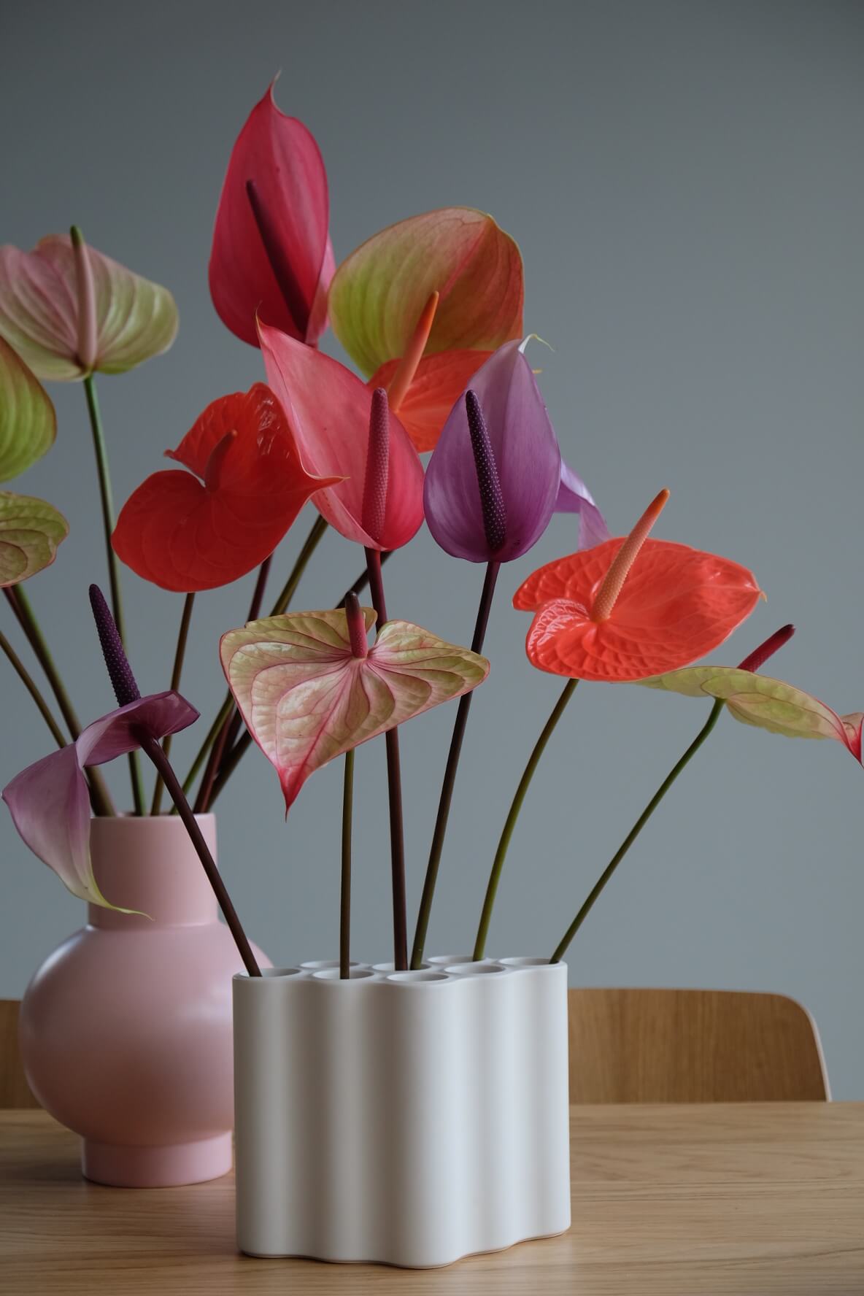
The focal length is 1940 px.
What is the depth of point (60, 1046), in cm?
114.1
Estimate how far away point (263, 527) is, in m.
1.018
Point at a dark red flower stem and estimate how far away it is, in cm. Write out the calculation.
Location: (390, 791)
Edges: (374, 549), (406, 970)
Size in pixels = sqrt((406 - 374)^2 + (970 - 549)^2) = 422 px
Physical size: about 22.6 cm
Depth = focal length * physical size / size in pixels = 1940 * 22.6 / 422 = 103.9 cm
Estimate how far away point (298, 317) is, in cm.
117.2
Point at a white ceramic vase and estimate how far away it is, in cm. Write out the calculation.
Location: (402, 1110)
Edges: (236, 1140), (565, 1078)
Size in pixels = sqrt((565 - 236)^2 + (1140 - 1078)^2) = 335 px
Physical size: about 17.5 cm
Depth = focal length * physical size / size in pixels = 1940 * 17.5 / 335 = 101.3 cm
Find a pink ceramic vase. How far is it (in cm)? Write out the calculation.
Location: (140, 1015)
Edges: (135, 1186), (145, 818)
Size in pixels = sqrt((145 - 135)^2 + (1186 - 818)^2) = 368 px
Physical size: about 21.9 cm
Depth = focal length * physical size / size in pixels = 1940 * 21.9 / 368 = 115.5 cm
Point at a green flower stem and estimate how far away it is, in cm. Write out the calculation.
Location: (112, 556)
Edges: (88, 373), (143, 813)
Size in pixels = sqrt((143 - 88)^2 + (813 - 373)^2) = 443 px
Physical size: about 29.1 cm
Depth = focal length * physical size / size in pixels = 1940 * 29.1 / 443 = 127.4 cm
